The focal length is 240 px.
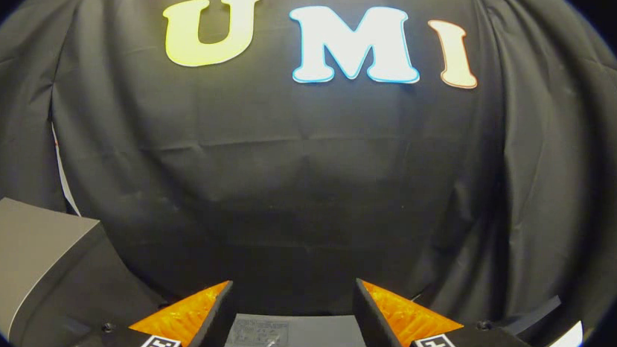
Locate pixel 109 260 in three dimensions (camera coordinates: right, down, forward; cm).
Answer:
(-19.9, 9.5, 16.7)

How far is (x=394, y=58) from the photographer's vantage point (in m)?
0.61

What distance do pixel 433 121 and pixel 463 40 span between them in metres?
0.40

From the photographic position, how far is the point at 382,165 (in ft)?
2.31

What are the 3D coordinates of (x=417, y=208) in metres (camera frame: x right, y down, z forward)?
(0.375, 0.130, 0.773)

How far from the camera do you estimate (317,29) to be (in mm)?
591

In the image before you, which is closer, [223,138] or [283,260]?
[223,138]

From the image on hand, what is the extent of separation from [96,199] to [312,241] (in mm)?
815

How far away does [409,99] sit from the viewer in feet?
2.15

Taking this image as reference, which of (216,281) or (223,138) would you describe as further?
(216,281)

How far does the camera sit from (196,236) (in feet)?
2.47

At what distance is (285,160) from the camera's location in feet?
2.27

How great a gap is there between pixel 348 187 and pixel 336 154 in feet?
0.39

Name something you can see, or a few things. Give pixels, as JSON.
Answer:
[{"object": "lid", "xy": [31, 264]}]

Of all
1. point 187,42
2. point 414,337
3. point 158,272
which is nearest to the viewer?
point 414,337

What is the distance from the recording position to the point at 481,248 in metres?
0.71

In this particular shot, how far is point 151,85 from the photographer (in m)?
0.59

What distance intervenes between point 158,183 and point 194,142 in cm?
20.9
